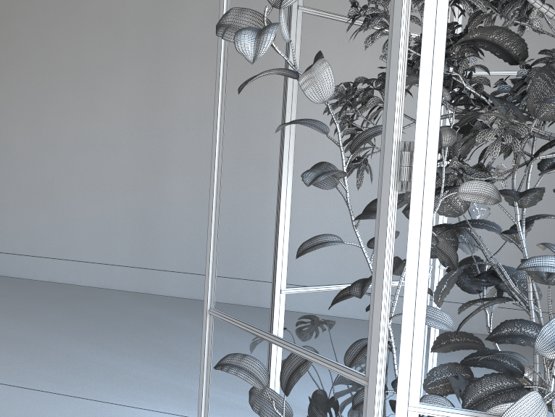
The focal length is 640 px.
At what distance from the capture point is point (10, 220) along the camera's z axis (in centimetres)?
857

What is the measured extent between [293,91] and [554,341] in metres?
1.48

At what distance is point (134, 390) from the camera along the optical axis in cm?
461

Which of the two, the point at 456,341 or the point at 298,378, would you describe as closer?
the point at 298,378

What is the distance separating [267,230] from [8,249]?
365cm

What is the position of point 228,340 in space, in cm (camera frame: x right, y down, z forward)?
(-47, 125, 611)

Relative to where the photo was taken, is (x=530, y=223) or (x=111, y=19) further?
(x=111, y=19)

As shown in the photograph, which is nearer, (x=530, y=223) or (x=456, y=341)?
(x=530, y=223)

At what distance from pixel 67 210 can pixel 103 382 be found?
4063 millimetres

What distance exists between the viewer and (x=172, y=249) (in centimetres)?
794

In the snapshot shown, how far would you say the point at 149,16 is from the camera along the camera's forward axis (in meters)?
7.90

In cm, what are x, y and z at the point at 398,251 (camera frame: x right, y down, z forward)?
(135, 48, 719)

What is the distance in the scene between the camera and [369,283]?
157cm

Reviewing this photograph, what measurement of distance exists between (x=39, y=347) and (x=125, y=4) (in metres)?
4.48

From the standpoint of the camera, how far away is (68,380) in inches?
186

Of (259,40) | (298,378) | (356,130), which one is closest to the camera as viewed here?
(259,40)

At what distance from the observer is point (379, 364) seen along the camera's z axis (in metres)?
1.44

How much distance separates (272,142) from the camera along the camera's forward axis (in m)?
7.54

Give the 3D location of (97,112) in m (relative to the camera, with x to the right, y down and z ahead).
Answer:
(-2.29, -1.23, 8.15)

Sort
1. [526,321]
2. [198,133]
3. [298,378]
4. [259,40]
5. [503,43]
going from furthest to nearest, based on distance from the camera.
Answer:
[198,133]
[503,43]
[526,321]
[298,378]
[259,40]

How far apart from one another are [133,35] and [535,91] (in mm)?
6669

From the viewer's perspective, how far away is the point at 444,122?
7005 millimetres

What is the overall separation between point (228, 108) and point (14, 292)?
133 inches
